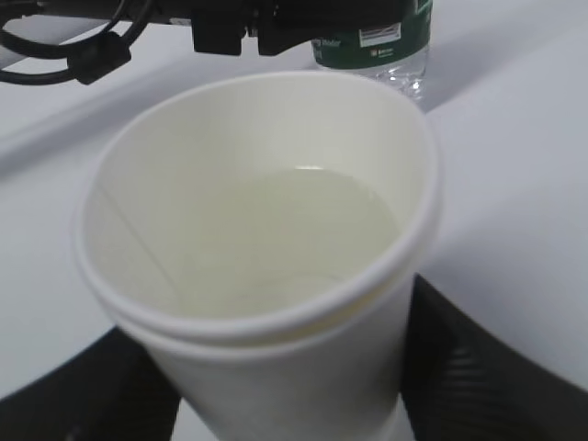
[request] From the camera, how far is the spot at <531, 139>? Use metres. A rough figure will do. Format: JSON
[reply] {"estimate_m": 0.24}
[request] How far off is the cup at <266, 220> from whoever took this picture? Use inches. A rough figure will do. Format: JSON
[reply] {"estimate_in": 5}
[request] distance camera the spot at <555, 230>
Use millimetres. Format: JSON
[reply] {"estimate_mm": 193}
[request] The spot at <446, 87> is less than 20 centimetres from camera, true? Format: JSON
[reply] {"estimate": false}
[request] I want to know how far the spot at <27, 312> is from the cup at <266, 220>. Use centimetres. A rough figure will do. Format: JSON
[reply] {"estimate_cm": 17}
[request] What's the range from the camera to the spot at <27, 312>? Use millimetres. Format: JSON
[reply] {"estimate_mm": 235}
